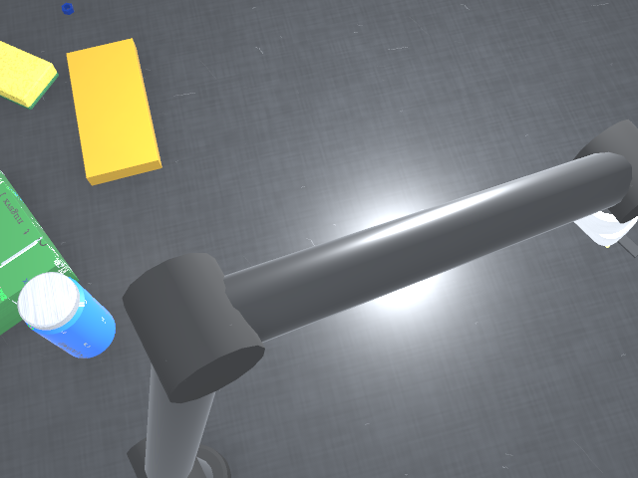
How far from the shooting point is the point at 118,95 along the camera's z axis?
3.190 feet

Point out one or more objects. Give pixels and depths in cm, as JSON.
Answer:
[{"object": "jar", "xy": [66, 315], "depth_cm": 72.4}, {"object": "sponge", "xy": [11, 74], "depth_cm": 98.7}]

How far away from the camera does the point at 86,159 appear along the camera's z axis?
93.1 cm

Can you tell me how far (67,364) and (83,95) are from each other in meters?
0.388

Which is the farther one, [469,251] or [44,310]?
[44,310]

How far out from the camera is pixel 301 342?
0.843 metres

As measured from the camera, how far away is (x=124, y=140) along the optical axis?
941mm

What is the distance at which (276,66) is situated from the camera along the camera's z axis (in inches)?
39.93

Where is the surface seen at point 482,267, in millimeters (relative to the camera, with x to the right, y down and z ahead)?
(215, 37, 876)

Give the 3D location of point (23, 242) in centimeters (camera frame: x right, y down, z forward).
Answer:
(-36.4, 0.4, 83.7)

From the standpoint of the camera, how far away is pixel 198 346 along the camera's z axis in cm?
33.7

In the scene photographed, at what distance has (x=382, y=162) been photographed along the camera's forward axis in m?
0.943

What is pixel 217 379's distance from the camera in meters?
0.366

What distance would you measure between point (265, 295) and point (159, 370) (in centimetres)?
6.7

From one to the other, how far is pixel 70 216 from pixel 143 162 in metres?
0.122

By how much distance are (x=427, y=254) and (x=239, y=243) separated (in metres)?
0.516

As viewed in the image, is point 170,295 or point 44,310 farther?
point 44,310
